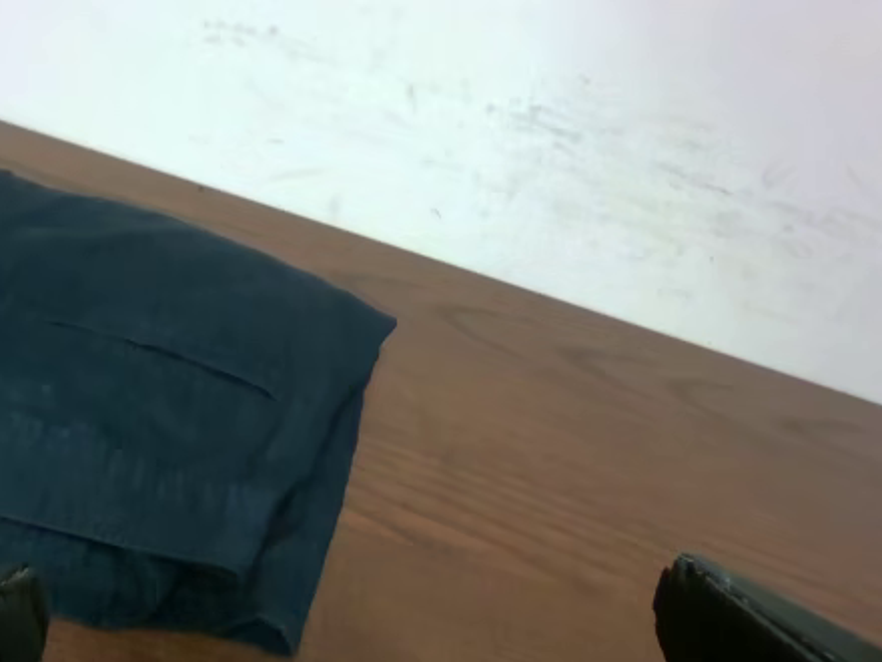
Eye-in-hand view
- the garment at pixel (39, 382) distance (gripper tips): 22.0 cm
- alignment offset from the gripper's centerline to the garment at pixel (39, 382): 13.0 cm to the left, 5.4 cm down
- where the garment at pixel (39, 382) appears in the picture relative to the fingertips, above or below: above
